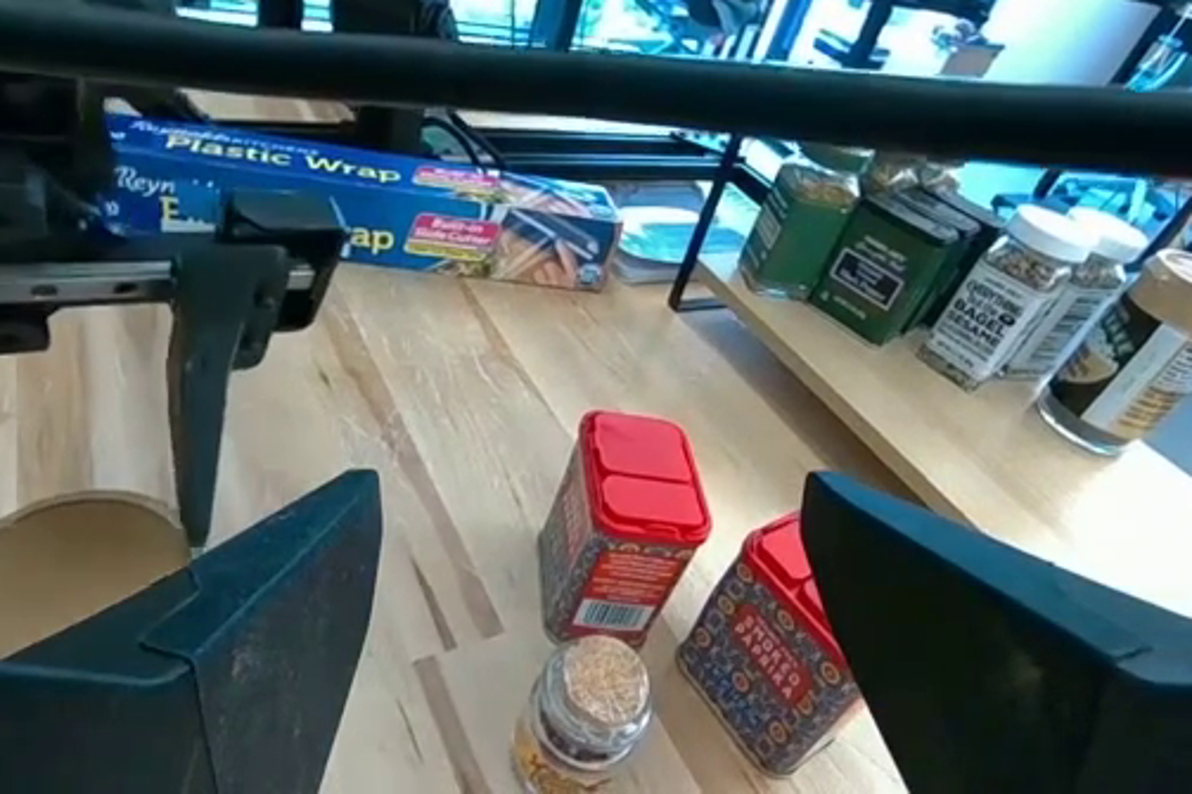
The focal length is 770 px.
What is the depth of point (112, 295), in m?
0.217
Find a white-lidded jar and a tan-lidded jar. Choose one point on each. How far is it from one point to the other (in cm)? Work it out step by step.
White-lidded jar: at (1096, 283), depth ≈ 45.2 cm
Tan-lidded jar: at (1190, 309), depth ≈ 40.3 cm
Difference in the image plane ≈ 2.4 cm
Depth difference = 45.2 − 40.3 = 4.9 cm
Straight-line distance = √(difference in the image plane² + depth difference²) = √(2.4² + 4.9²) = 5.5 cm
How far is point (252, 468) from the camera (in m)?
0.365
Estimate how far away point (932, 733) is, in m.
0.078
